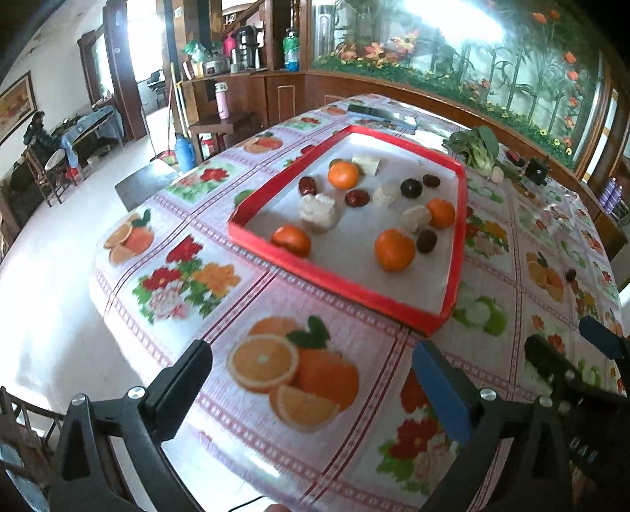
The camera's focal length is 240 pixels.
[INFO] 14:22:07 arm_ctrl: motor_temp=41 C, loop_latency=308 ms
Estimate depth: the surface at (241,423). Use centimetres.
13.0 centimetres
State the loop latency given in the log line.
308 ms
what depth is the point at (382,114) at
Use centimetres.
46.0 centimetres
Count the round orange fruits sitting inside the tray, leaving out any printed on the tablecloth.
There are four round orange fruits in the tray.
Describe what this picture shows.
A wide-angle view shows a red-rimmed tray of orange fruits, dark oval fruits and pale chunks on a table with a fruit-and-flower patterned cloth, with black gripper parts along the bottom edge and a room with wooden trim behind.
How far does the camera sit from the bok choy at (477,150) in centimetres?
34.5 centimetres
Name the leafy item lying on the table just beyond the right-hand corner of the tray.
It is a green leafy vegetable that looks like bok choy.
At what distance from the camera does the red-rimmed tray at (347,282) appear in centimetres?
17.0 centimetres
